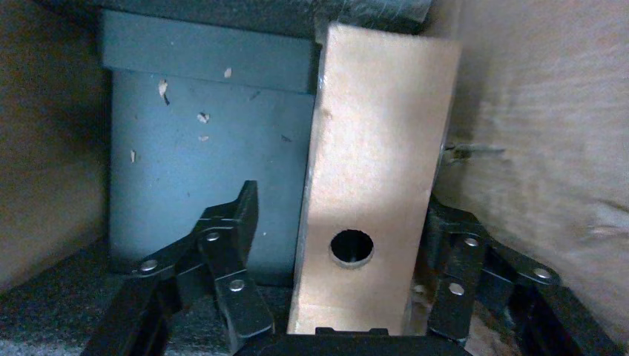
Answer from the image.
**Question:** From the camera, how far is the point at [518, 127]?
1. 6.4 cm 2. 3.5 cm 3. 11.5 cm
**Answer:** 3.

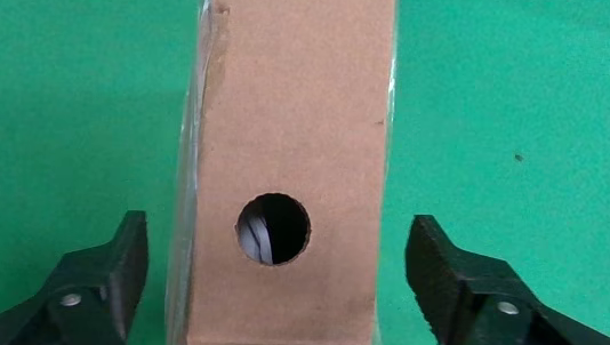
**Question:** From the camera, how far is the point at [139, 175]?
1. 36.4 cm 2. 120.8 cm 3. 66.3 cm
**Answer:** 1.

